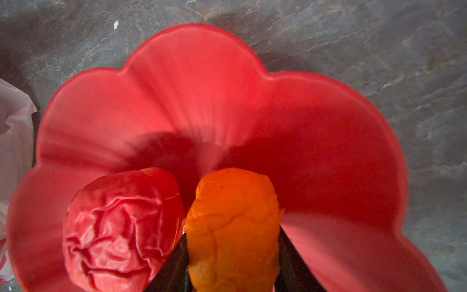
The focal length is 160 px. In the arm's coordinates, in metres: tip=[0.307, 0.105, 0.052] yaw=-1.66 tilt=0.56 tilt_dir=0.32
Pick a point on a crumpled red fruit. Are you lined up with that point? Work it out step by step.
Crumpled red fruit: pixel (121, 228)
Where the gripper would land: (228, 235)
Offset right in the image: about -0.052 m
Offset up in the image: about 0.008 m
Image right, in the arm's axes = (cos(yaw), sin(yaw)) = (cos(-1.66), sin(-1.66)) = (-0.089, -0.996)
Image up, in the arm's axes = (-sin(yaw), cos(yaw)) = (0.996, -0.089)
Move = offset right * image right + offset up * image up = -0.052 * (-0.089, -0.996) + 0.008 * (0.996, -0.089) = (0.013, 0.051) m
New position = tip + move = (0.307, 0.105) + (0.013, 0.051) = (0.320, 0.156) m
Length of the move = sqrt(0.013^2 + 0.051^2) = 0.053 m
Lined up (within 0.02 m)? 0.053 >= 0.02, so no
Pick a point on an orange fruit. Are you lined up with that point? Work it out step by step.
Orange fruit: pixel (232, 214)
Where the gripper would land: (228, 235)
Offset right in the image: about 0.008 m
Offset up in the image: about 0.020 m
Image right, in the arm's axes = (cos(yaw), sin(yaw)) = (cos(-1.66), sin(-1.66)) = (-0.089, -0.996)
Image up, in the arm's axes = (-sin(yaw), cos(yaw)) = (0.996, -0.089)
Move = offset right * image right + offset up * image up = 0.008 * (-0.089, -0.996) + 0.020 * (0.996, -0.089) = (0.019, -0.010) m
New position = tip + move = (0.307, 0.105) + (0.019, -0.010) = (0.326, 0.095) m
Length of the move = sqrt(0.019^2 + (-0.010)^2) = 0.021 m
Lined up (within 0.02 m)? 0.021 >= 0.02, so no
